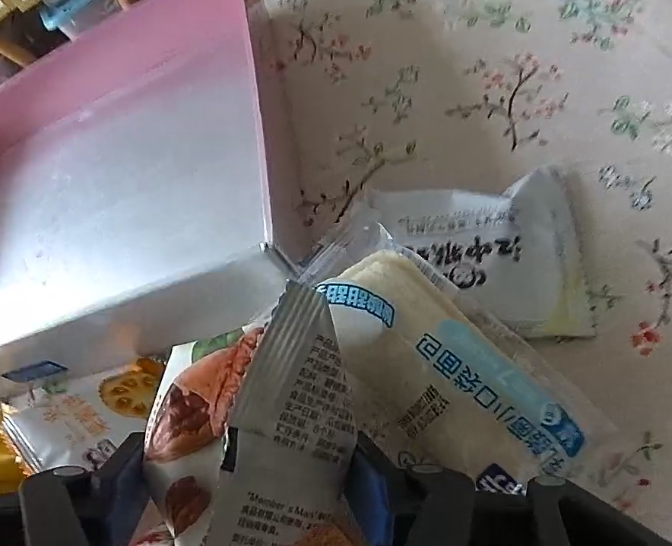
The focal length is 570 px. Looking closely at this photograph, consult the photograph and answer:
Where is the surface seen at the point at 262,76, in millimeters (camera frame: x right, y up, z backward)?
(-29, 82, -225)

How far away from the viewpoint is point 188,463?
0.118 meters

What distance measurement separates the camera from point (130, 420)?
178 millimetres

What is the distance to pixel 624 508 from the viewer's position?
0.476 feet

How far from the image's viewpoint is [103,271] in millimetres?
254

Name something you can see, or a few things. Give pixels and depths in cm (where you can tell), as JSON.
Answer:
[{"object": "lotus-root snack bag", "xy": [92, 414], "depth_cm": 17.6}, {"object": "silver nut snack packet", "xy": [267, 405], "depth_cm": 11.3}, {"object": "clear bread packet", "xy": [464, 398]}, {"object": "white packet", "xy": [495, 254], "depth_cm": 17.9}]

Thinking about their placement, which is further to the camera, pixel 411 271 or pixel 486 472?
pixel 411 271

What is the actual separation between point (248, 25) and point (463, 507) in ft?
0.712

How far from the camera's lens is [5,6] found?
813 millimetres

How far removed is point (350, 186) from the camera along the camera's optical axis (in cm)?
23.1

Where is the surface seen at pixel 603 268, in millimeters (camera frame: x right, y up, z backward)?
(94, 3, -182)

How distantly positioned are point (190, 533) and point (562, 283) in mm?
138

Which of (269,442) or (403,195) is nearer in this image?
(269,442)

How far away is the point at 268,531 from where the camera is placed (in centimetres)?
11.4

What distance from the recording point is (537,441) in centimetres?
14.4

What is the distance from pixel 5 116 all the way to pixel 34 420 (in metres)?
0.244

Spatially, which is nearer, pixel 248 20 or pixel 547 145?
pixel 547 145

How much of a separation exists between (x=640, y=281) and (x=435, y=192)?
80 mm
